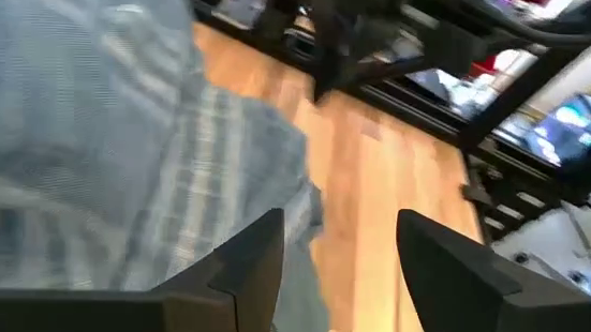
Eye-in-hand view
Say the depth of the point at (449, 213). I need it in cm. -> 46.1 cm.
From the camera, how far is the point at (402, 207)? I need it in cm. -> 43.4 cm.
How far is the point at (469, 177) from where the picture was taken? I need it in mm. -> 536 mm.
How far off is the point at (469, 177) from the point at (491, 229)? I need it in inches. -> 7.9 in.
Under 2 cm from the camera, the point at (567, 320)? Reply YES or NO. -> NO.
